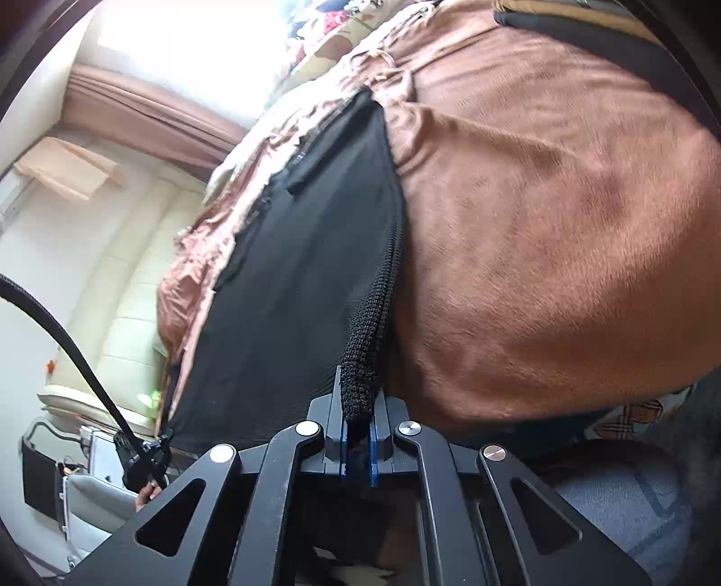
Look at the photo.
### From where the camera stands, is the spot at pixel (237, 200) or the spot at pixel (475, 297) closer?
spot at pixel (475, 297)

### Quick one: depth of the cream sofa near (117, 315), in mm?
951

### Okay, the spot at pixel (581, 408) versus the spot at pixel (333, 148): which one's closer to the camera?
spot at pixel (581, 408)

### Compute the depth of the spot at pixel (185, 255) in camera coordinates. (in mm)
1018

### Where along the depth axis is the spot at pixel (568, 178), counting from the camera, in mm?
95

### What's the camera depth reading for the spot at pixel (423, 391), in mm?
129

